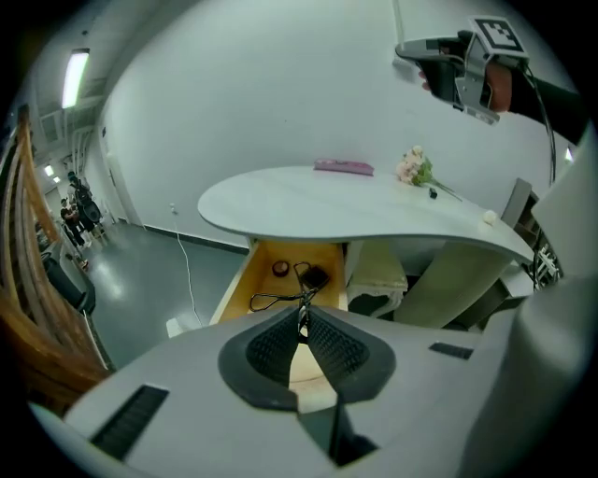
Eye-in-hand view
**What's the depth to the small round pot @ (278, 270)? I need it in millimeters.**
393 mm

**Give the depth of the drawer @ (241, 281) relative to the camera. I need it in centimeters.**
27.1 cm

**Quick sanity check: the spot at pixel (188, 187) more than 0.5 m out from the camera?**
yes

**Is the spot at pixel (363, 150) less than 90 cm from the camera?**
yes

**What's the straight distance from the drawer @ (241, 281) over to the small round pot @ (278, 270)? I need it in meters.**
0.136 m

